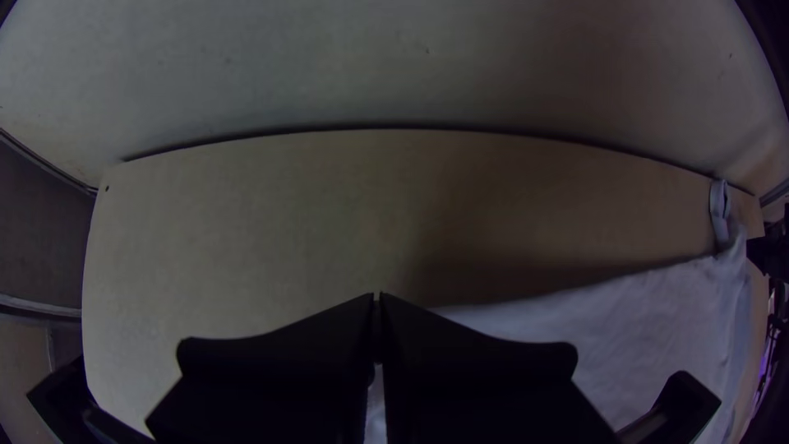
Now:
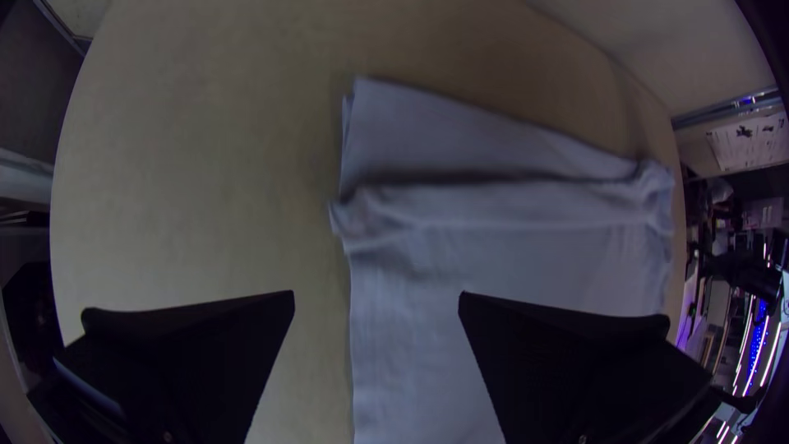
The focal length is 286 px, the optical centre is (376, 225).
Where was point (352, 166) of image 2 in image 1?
out of view
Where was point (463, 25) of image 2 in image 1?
[577, 257]
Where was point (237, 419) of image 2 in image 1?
on the gripper
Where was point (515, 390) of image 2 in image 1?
on the gripper
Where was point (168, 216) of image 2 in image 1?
out of view
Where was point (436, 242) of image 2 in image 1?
out of view
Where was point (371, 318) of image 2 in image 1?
out of view
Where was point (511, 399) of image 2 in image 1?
on the gripper
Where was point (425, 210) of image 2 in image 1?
out of view
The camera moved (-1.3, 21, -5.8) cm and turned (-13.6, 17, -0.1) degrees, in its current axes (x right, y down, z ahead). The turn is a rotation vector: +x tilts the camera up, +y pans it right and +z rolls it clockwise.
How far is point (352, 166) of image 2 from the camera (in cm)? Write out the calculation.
Match in image 1: out of view, so can't triangulate
Depth ~ 21.5 cm
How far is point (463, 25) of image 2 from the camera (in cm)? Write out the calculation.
Match in image 1: (577, 257)
Lens distortion: too large to triangulate
Depth ~ 25.7 cm
